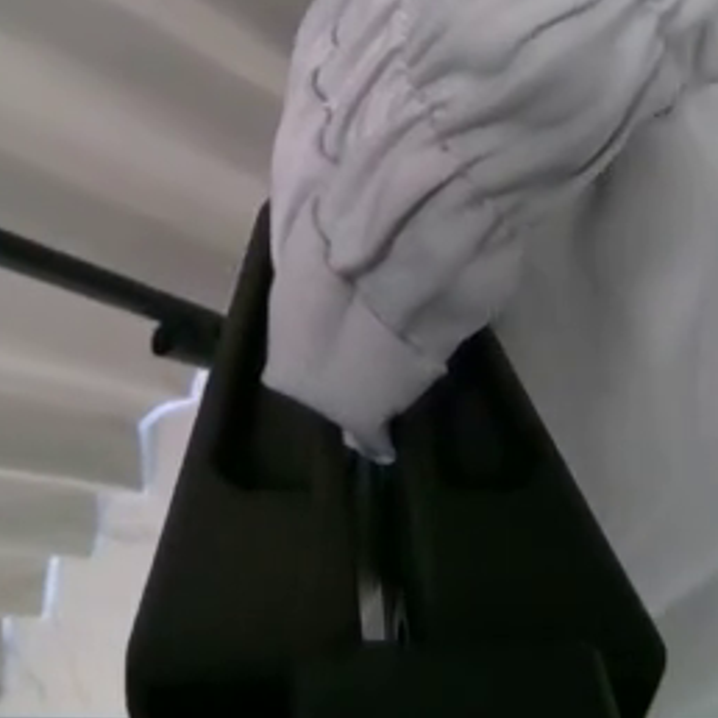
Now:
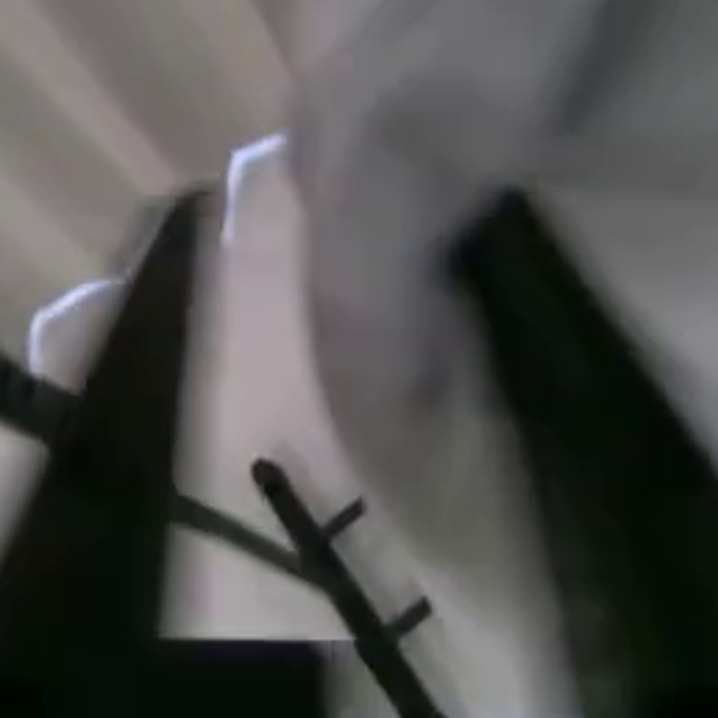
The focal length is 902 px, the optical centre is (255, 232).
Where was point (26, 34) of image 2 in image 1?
[186, 15]
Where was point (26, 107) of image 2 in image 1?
[205, 79]
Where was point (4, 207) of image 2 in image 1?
[210, 173]
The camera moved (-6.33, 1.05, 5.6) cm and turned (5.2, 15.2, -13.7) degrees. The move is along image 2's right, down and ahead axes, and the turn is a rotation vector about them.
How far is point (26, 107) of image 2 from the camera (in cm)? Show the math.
Same point in image 1: (205, 79)
Lens distortion: small
Without the rotation = (205, 79) rotated by (-5.2, -15.2, 13.7) degrees = (-10, 120)
Parallax in x = -10 - 26 = -36 px
Pixels from centre = -10 - 255 = -265 px
Depth = (focal length * move right - pixels from centre * move ahead) / parallax = (902 * (-6.33) - (-265) * 5.6) / (-36) = (-5709.66 - (-1484)) / (-36) = -4225.66 / (-36) = 117.4 cm
